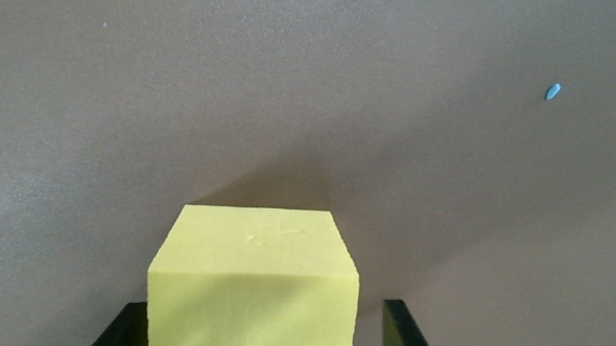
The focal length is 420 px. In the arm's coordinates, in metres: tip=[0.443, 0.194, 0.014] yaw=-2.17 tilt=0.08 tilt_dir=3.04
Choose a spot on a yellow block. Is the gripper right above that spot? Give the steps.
Yellow block: pixel (254, 319)
Where the gripper would land: (266, 309)
Gap right in the picture ≈ -0.003 m
Gap up in the picture ≈ 0.019 m, ignoring height (the point only appears below the landing spot because of the viewpoint)
Picture right, in the arm's axes = (cos(yaw), sin(yaw)) = (cos(-2.17), sin(-2.17)) = (-0.564, -0.826)
Picture up, in the arm's axes = (-sin(yaw), cos(yaw)) = (0.826, -0.564)
Move = gap right × picture right + gap up × picture up = -0.003 × (-0.564, -0.826) + 0.019 × (0.826, -0.564) = (0.017, -0.008) m
New position = tip + move = (0.443, 0.194) + (0.017, -0.008) = (0.460, 0.186) m
Length of the move = √(0.017² + (-0.008)²) = 0.019 m
Lined up (within 0.02 m)? 0.019 < 0.02, so yes
